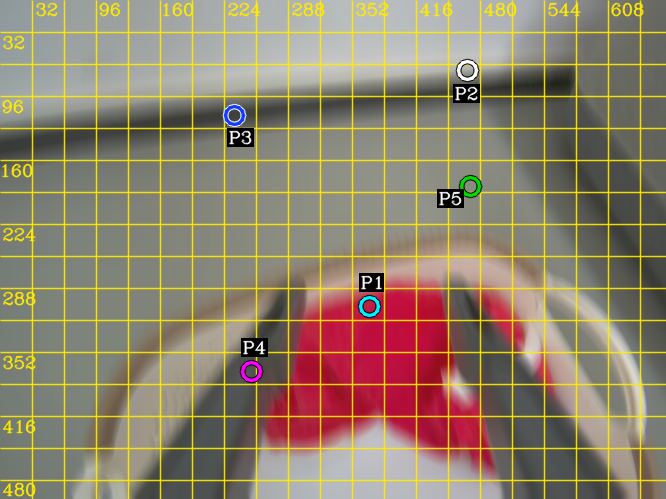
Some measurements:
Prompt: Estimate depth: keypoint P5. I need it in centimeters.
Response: 46.8 cm

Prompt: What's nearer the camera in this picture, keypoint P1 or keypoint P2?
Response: Keypoint P1

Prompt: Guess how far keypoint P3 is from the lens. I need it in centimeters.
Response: 44.8 cm

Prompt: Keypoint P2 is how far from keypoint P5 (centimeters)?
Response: 17.7 cm

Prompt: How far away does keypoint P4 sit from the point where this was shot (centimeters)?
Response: 7.5 cm

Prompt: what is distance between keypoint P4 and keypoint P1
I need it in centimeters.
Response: 17.8 cm

